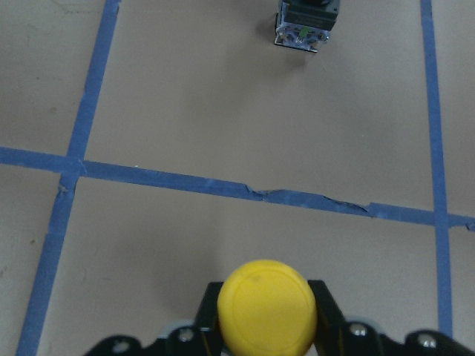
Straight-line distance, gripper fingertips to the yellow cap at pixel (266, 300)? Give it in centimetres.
2.4
